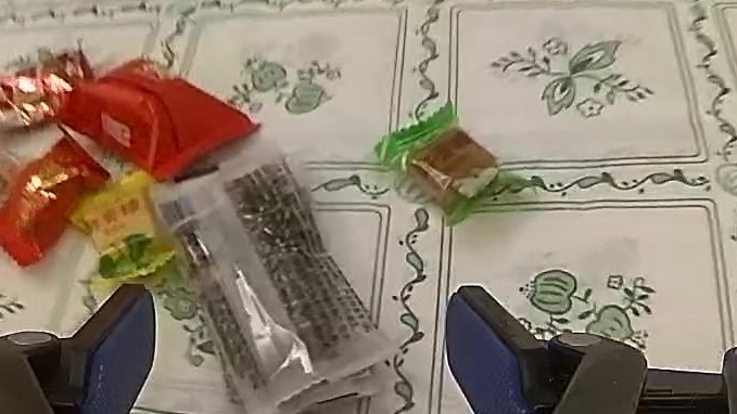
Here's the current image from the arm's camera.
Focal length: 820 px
At full length, the red snack packet at column 26, row 228 measures close to 4.4cm.
